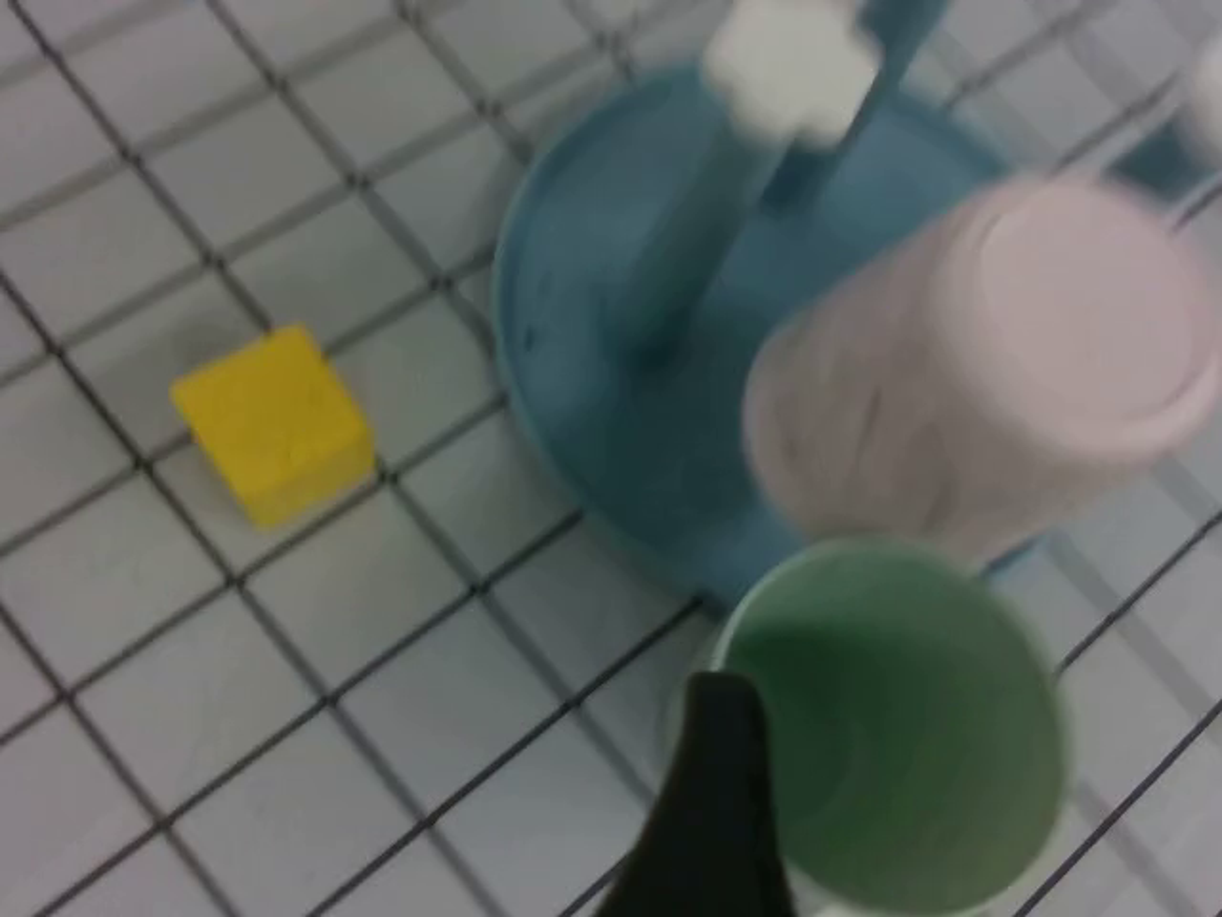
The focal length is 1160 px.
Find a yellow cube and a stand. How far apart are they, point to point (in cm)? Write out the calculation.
Yellow cube: at (277, 425), depth: about 31.2 cm
Stand: at (592, 384), depth: about 37.1 cm
Gap in the image plane: about 8.5 cm
Depth gap = 37.1 - 31.2 = 5.9 cm
Distance = sqrt(gap in the image plane^2 + depth gap^2) = sqrt(8.5^2 + 5.9^2) = 10.3 cm
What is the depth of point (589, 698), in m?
0.339
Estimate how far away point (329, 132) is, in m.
0.391
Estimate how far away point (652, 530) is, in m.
0.358
